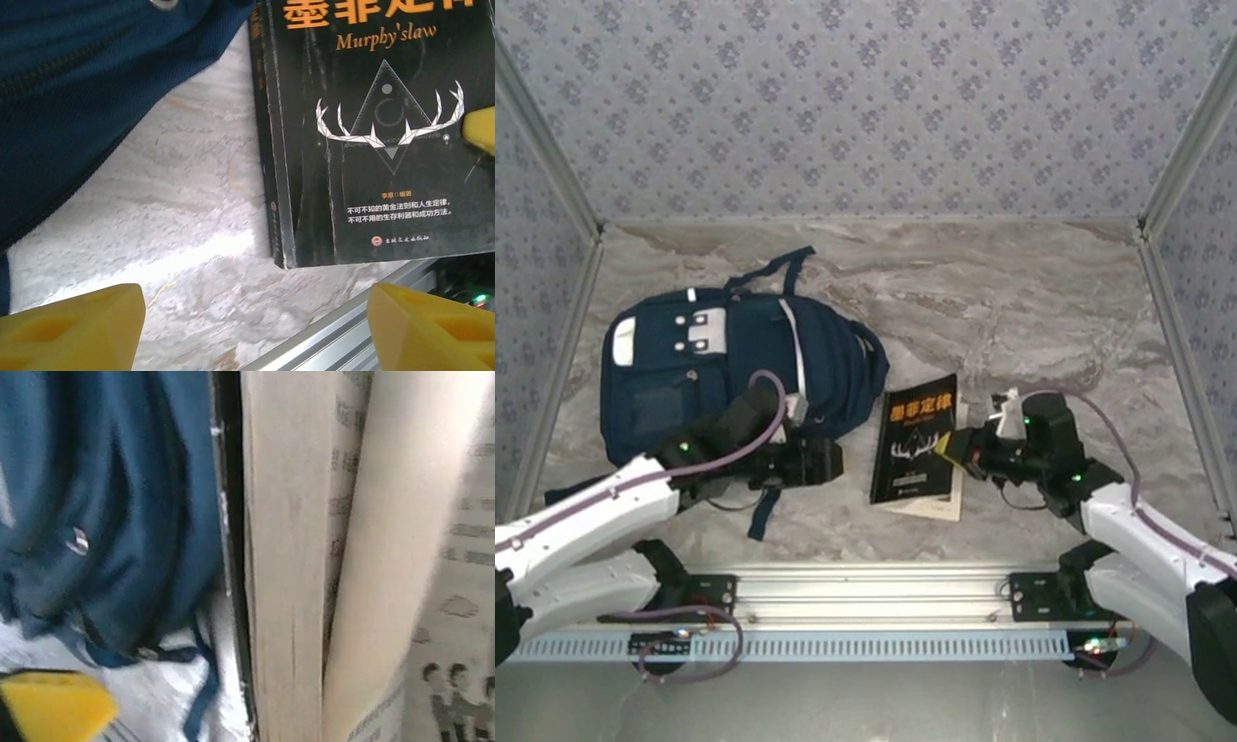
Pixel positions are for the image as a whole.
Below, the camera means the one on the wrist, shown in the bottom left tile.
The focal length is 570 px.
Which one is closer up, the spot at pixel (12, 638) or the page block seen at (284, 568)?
The page block seen at (284, 568) is closest.
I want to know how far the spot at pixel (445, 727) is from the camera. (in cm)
I'd estimate 17.6 centimeters.
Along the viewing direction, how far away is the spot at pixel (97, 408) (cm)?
Its depth is about 23.7 centimeters.
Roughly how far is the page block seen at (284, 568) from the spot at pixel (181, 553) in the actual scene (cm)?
Roughly 20.2 centimeters in a straight line.
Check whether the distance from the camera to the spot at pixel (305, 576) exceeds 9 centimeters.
no
